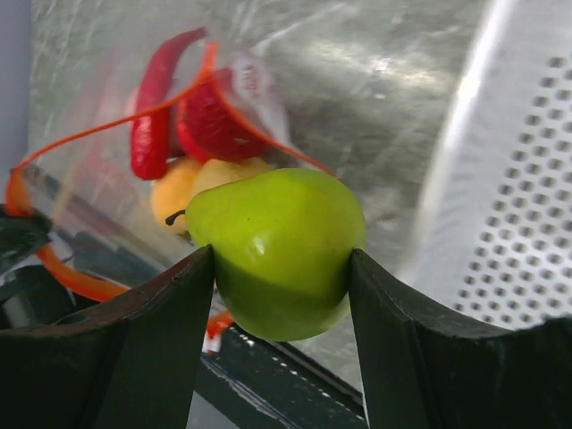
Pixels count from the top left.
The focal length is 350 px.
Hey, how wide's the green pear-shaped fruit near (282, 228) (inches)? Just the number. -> 2.5
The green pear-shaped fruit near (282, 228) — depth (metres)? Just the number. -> 0.129
